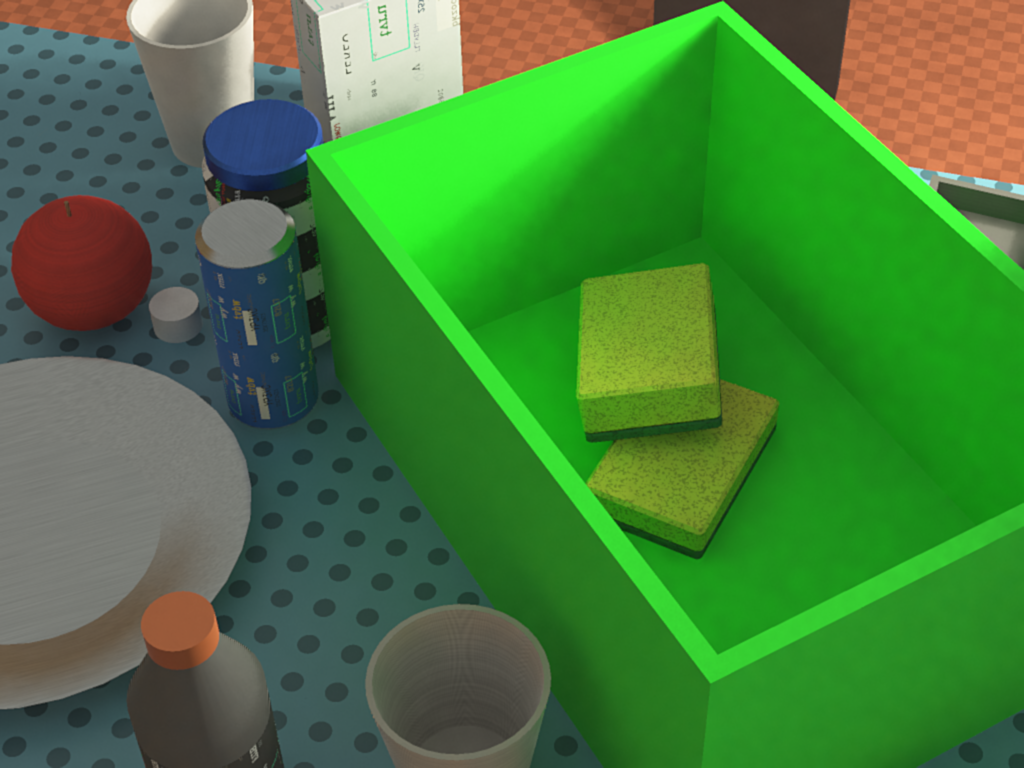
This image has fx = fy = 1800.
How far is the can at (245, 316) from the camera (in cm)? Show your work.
True size ≈ 5.2 cm
Edges: (211, 323), (306, 304)
Size in the image = √((306 − 211)² + (323 − 304)²) = 97 px
Distance = focal length × true size / size in the image = 1800 × 5.2 / 97 = 96.5 cm
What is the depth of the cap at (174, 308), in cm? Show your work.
True size ≈ 3.3 cm
Edges: (170, 288), (182, 341)
Size in the image = √((182 − 170)² + (341 − 288)²) = 54 px
Distance = focal length × true size / size in the image = 1800 × 3.3 / 54 = 110.0 cm
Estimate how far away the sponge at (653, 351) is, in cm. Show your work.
True size ≈ 7.6 cm
Edges: (578, 361), (717, 344)
Size in the image = √((717 − 578)² + (361 − 344)²) = 140 px
Distance = focal length × true size / size in the image = 1800 × 7.6 / 140 = 97.7 cm
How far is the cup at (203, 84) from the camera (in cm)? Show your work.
True size ≈ 6.6 cm
Edges: (149, 84), (253, 84)
Size in the image = 253 − 149 = 104 px
Distance = focal length × true size / size in the image = 1800 × 6.6 / 104 = 114.2 cm
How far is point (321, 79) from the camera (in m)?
1.036
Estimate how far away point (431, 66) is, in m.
1.065
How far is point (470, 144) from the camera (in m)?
0.977
